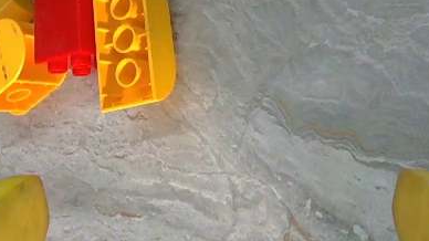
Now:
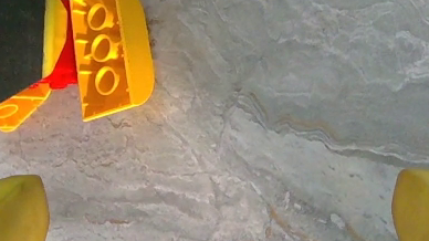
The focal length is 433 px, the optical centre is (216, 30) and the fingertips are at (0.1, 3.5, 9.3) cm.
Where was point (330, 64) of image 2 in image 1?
[362, 73]
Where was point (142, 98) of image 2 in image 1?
[163, 94]
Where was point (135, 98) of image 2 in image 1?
[157, 93]
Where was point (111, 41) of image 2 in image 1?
[134, 32]
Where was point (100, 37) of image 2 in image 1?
[122, 27]
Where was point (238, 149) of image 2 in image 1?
[260, 152]
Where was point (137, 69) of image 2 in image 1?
[160, 63]
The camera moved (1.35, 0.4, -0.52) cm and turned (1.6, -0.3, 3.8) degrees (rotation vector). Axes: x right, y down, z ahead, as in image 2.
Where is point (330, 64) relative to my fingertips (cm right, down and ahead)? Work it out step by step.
Match in image 1: (362, 73)
Lens distortion: small
Without the rotation = (362, 73) rotated by (-1.6, 0.3, -3.8) degrees = (368, 75)
Disparity in x = 368 - 330 = 38 px
Pixels from centre = 368 - 216 = 152 px
Depth = (focal length * move right - pixels from centre * move ahead) / disparity = (433 * 1.35 - 152 * (-0.52)) / 38 = (584.55 - (-79.04)) / 38 = 663.59 / 38 = 17.5 cm
Right of the camera = (x - centre x) * depth / focal length = (330 - 216) * 17.5 / 433 = 4.6 cm
Down from the camera = (y - centre y) * depth / focal length = (64 - 30) * 17.5 / 433 = 1.4 cm
From the fingertips = (right, down, depth) - fingertips = (4.6, 1.4, 17.5) - (0.1, 3.5, 9.3) = (4.5, -2.1, 8.2) cm
Would the fingertips close on that exact spot? no
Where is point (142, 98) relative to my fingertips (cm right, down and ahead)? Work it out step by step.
Match in image 1: (163, 94)
Lens distortion: small
Without the rotation = (163, 94) rotated by (-1.6, 0.3, -3.8) degrees = (170, 110)
Disparity in x = 170 - 142 = 28 px
Pixels from centre = 170 - 216 = -46 px
Depth = (focal length * move right - pixels from centre * move ahead) / disparity = (433 * 1.35 - (-46) * (-0.52)) / 28 = (584.55 - 23.92) / 28 = 560.63 / 28 = 20.0 cm
Right of the camera = (x - centre x) * depth / focal length = (142 - 216) * 20.0 / 433 = -3.4 cm
Down from the camera = (y - centre y) * depth / focal length = (98 - 30) * 20.0 / 433 = 3.1 cm
From the fingertips = (right, down, depth) - fingertips = (-3.4, 3.1, 20.0) - (0.1, 3.5, 9.3) = (-3.5, -0.4, 10.7) cm
Would the fingertips close on that exact spot? no
